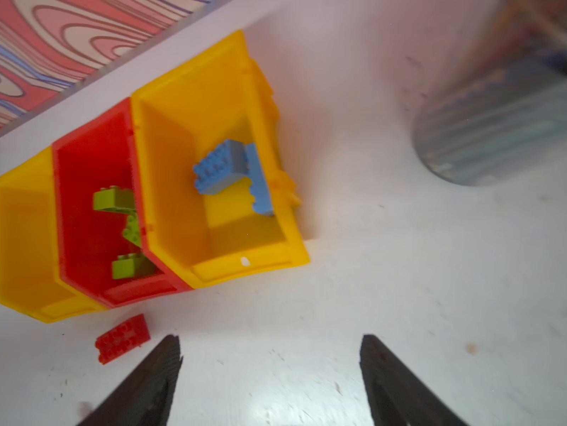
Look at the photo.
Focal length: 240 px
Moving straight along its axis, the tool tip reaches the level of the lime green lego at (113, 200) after 18.3 centimetres.
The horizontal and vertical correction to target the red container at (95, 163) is 20.4 centimetres to the left and 0.6 centimetres up.
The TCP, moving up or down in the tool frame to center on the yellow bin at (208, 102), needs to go 7.1 centimetres up.
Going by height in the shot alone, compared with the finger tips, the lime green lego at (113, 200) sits higher.
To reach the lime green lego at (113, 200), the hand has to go left.
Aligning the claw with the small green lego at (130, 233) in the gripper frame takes 16.1 centimetres to the left and 6.3 centimetres down.
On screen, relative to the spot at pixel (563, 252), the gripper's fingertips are lower.
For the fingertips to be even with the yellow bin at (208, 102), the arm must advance 20.5 centimetres.
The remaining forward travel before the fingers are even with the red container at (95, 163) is 22.5 centimetres.
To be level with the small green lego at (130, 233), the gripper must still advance 18.7 centimetres.
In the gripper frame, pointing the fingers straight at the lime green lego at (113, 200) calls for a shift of 16.6 centimetres to the left and 2.1 centimetres down.
